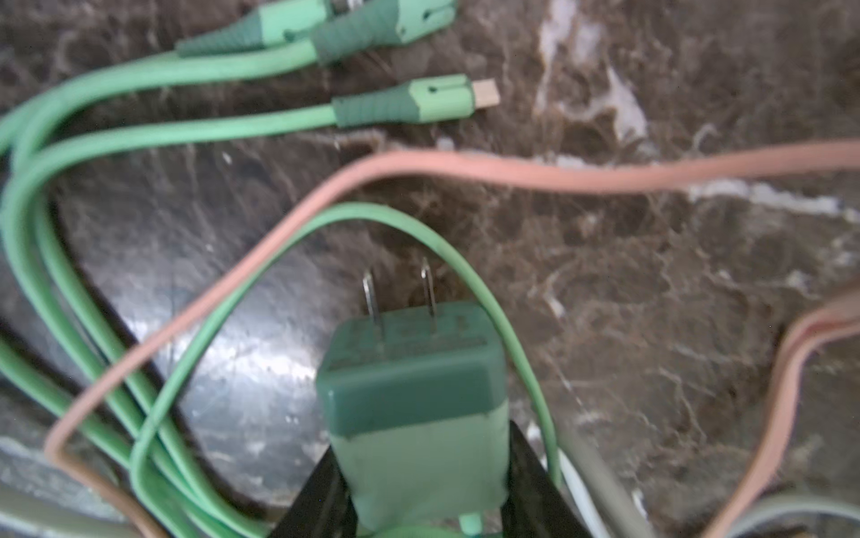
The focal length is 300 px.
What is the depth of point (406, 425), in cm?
6.6
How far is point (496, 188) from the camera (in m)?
0.08
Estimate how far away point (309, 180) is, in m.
0.08
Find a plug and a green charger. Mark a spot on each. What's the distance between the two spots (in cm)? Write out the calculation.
Plug: at (437, 97), depth ≈ 6.9 cm
Green charger: at (410, 376), depth ≈ 6.3 cm
Difference in the image plane ≈ 5.8 cm
Depth difference = 6.9 - 6.3 = 0.6 cm
Straight-line distance = √(difference in the image plane² + depth difference²) = √(5.8² + 0.6²) = 5.8 cm
